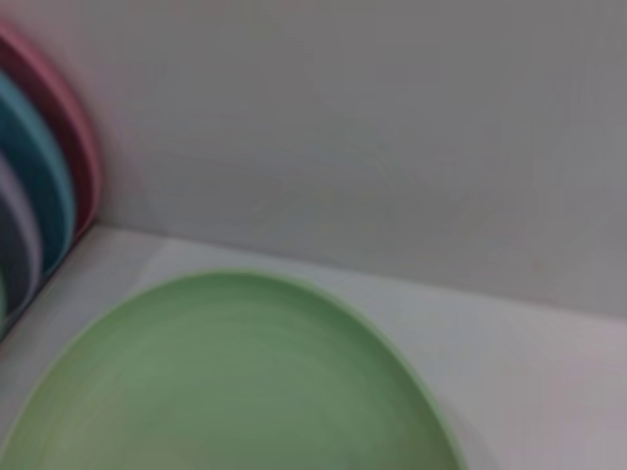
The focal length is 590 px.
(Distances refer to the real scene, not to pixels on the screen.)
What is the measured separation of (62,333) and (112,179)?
0.117 meters

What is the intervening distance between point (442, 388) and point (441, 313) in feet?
0.207

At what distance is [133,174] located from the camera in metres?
0.436

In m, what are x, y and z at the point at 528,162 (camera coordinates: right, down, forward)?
(0.116, -0.042, 0.334)

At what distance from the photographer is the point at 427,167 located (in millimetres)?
356

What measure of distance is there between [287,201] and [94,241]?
0.616ft

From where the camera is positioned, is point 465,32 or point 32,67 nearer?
point 465,32

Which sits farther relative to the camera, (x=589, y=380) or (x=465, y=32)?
(x=589, y=380)

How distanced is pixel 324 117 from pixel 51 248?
214 millimetres

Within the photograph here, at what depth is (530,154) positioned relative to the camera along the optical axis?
330 millimetres

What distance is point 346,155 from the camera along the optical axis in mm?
365

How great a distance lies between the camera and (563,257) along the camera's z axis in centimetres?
37.8

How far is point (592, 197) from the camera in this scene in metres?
0.339

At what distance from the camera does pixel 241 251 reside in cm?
48.4

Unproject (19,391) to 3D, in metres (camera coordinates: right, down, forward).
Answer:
(-0.198, 0.102, 0.395)

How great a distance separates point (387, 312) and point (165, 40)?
0.794ft

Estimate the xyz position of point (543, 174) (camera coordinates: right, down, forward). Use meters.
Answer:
(0.126, -0.035, 0.337)

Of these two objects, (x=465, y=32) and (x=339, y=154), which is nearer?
(x=465, y=32)

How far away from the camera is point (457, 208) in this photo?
0.373m

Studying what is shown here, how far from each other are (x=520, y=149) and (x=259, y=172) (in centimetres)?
16.7

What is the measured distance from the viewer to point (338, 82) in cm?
33.0
